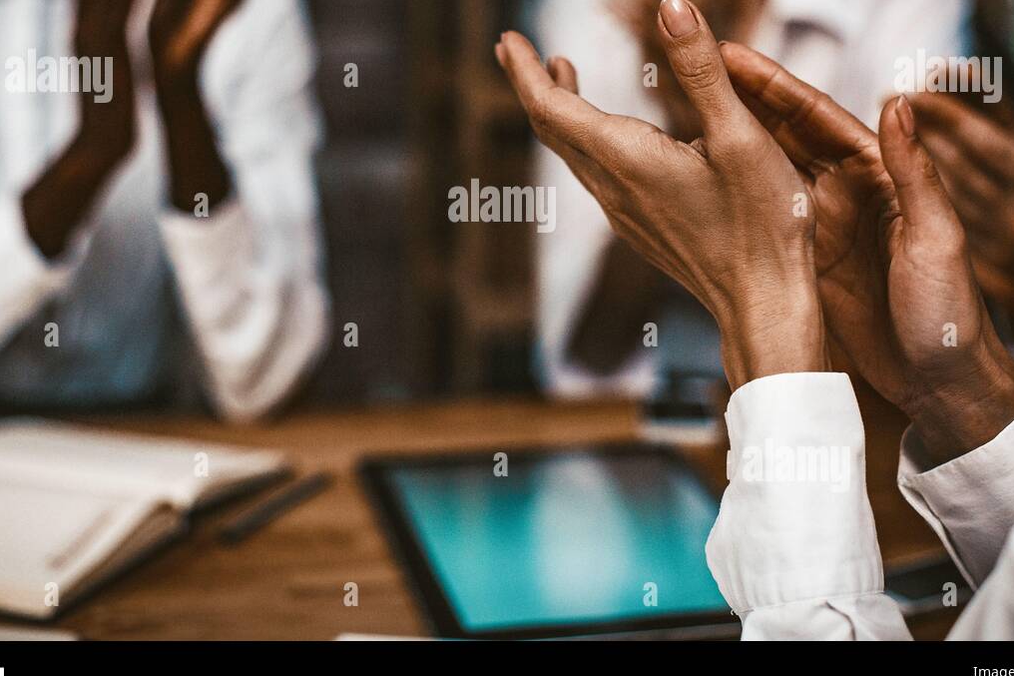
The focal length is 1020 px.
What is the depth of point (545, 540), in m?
0.763
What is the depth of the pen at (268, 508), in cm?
84.5
